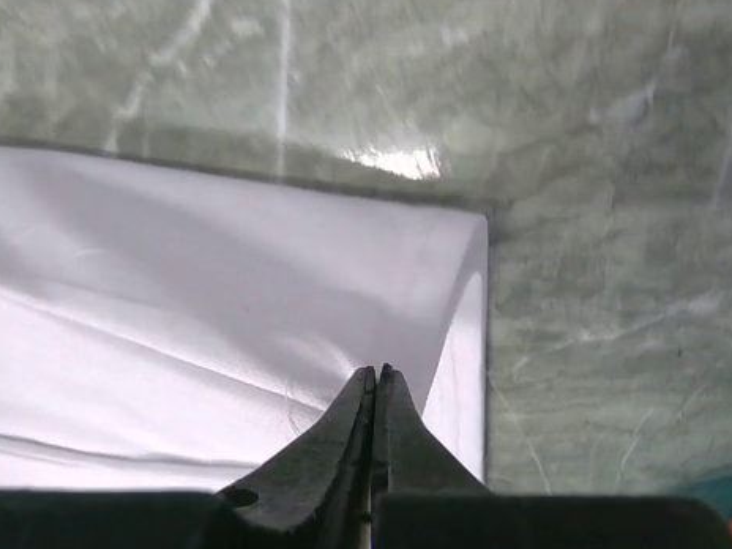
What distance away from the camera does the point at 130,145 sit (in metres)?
0.208

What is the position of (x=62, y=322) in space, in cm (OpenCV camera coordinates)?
(-12.1, 1.9, 25.2)

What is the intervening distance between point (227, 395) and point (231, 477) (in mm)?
52

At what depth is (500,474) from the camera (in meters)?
0.240

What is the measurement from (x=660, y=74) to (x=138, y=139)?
156 millimetres

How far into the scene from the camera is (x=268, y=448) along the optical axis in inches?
10.32

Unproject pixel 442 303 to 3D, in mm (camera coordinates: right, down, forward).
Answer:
(24, 9, 196)

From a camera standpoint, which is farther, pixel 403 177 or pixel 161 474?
pixel 161 474

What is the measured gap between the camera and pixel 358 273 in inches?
7.98

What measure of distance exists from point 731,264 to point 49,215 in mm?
223

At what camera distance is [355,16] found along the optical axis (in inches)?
6.59

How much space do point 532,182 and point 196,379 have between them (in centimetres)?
15.5

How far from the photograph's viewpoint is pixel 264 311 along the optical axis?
22.2cm

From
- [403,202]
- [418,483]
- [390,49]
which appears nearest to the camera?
[418,483]

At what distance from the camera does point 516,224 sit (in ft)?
0.605

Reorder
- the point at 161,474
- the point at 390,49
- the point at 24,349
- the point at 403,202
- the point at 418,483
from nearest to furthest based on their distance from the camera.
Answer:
the point at 418,483 < the point at 390,49 < the point at 403,202 < the point at 24,349 < the point at 161,474

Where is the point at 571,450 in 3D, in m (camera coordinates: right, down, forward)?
(0.077, 0.065, 0.224)

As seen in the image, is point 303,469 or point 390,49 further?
point 390,49

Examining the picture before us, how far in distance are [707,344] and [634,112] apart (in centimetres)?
7.9

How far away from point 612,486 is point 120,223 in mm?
204

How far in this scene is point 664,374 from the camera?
0.644ft

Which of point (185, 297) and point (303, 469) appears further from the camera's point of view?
point (185, 297)

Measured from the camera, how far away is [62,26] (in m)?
0.193
